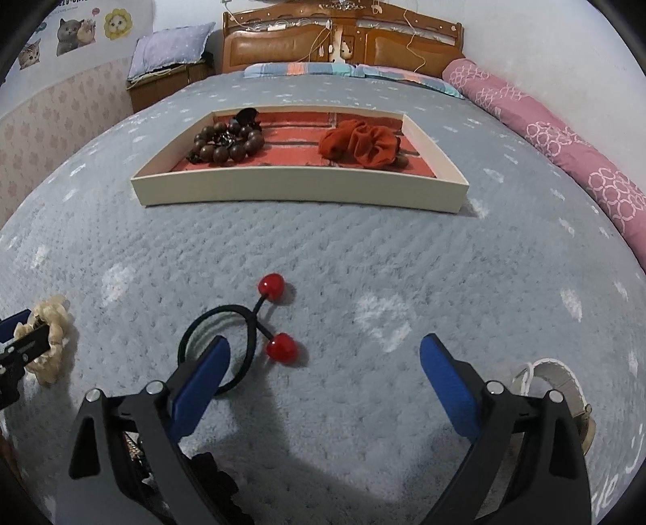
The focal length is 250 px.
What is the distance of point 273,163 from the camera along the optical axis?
258 millimetres

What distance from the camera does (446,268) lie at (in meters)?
0.168

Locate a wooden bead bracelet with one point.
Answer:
[226, 145]

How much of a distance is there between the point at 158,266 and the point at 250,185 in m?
0.101

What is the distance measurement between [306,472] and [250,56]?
1.986 m

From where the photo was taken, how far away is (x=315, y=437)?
0.310 feet

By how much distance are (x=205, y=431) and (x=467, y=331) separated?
160 mm

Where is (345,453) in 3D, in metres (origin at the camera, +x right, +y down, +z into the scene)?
(0.010, 0.086, 0.089)

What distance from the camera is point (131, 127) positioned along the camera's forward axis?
487 millimetres

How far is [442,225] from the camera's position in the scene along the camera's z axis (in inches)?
7.92

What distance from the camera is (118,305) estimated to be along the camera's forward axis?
0.433ft

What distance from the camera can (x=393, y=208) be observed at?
21.2 cm

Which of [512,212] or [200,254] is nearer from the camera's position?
[200,254]

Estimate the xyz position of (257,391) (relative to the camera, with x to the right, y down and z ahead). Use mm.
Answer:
(-33, 63, 109)

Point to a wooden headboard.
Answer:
(343, 44)

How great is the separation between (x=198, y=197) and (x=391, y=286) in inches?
7.24

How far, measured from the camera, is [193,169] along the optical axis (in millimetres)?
254

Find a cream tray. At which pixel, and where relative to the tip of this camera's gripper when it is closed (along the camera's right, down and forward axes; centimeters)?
[298,186], offset (-2.2, -10.2, 6.9)

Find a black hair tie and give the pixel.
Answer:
[252, 335]

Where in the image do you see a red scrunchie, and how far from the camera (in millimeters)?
(359, 145), 237 millimeters

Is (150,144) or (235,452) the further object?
(150,144)

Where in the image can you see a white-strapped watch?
[553, 380]

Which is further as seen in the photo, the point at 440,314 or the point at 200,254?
the point at 200,254
